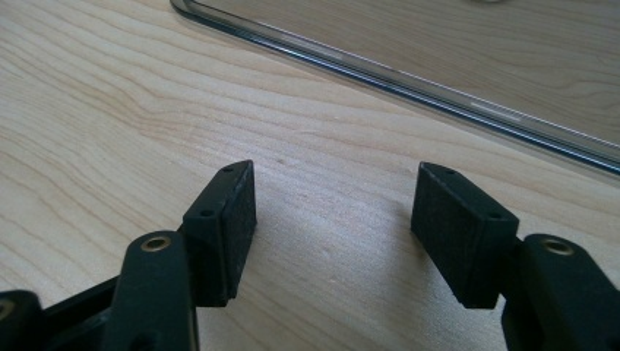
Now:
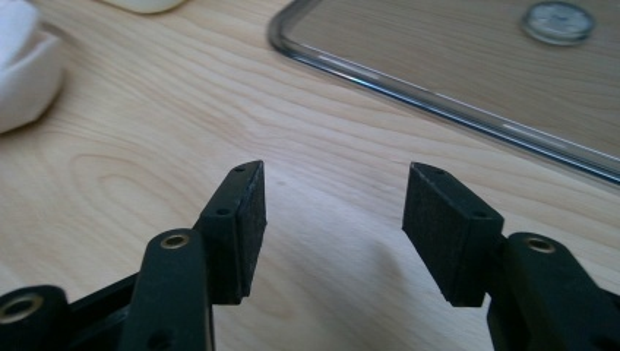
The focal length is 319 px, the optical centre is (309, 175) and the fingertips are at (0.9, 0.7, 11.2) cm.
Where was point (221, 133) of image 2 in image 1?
[107, 109]
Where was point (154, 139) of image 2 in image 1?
[25, 119]
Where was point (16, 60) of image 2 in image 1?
out of view
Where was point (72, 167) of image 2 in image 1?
out of view
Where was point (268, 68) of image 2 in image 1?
[169, 33]
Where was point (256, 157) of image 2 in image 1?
[147, 134]
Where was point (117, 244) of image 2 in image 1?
out of view
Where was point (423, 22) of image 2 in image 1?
out of view
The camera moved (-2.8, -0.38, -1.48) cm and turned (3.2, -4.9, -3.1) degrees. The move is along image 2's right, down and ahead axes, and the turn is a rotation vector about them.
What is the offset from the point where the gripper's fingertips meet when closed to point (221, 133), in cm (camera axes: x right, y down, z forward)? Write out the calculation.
Same point in image 1: (107, 109)
Lens distortion: small
Corrected for the turn = (107, 109) rotated by (-3.2, 4.9, 3.1) degrees = (148, 121)
Shift in x = 148 - 221 = -73 px
Pixels from centre = 148 - 309 = -161 px
Depth = (focal length · move right - pixels from centre · move ahead) / shift = (319 · (-2.8) - (-161) · (-1.48)) / (-73) = (-893.2 - 238.28) / (-73) = -1131.48 / (-73) = 15.5 cm
Right of the camera = (x - centre x) · depth / focal length = (221 - 309) · 15.5 / 319 = -4.3 cm
Down from the camera = (y - centre y) · depth / focal length = (133 - 175) · 15.5 / 319 = -2.0 cm
Offset = (right, down, depth) - fingertips = (-4.3, -2.0, 15.5) - (0.9, 0.7, 11.2) = (-5.2, -2.7, 4.3) cm
Would the fingertips close on that exact spot? no
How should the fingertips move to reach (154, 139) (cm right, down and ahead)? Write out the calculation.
Same point in image 1: (25, 119)
Lens distortion: small
Corrected for the turn = (25, 119) rotated by (-3.2, 4.9, 3.1) degrees = (75, 127)
Shift in x = 75 - 154 = -79 px
Pixels from centre = 75 - 309 = -234 px
Depth = (focal length · move right - pixels from centre · move ahead) / shift = (319 · (-2.8) - (-234) · (-1.48)) / (-79) = (-893.2 - 346.32) / (-79) = -1239.52 / (-79) = 15.7 cm
Right of the camera = (x - centre x) · depth / focal length = (154 - 309) · 15.7 / 319 = -7.6 cm
Down from the camera = (y - centre y) · depth / focal length = (139 - 175) · 15.7 / 319 = -1.8 cm
Offset = (right, down, depth) - fingertips = (-7.6, -1.8, 15.7) - (0.9, 0.7, 11.2) = (-8.5, -2.5, 4.5) cm
Would the fingertips close on that exact spot? no
